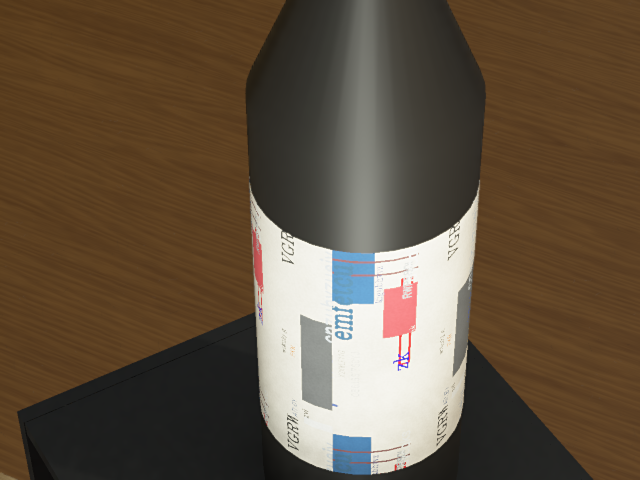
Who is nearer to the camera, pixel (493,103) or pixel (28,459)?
Pixel (28,459)

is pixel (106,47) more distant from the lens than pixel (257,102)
Yes

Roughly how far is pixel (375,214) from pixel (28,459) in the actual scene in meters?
0.25 meters

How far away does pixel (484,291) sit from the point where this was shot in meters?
2.31 meters

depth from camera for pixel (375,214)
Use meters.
0.53 meters

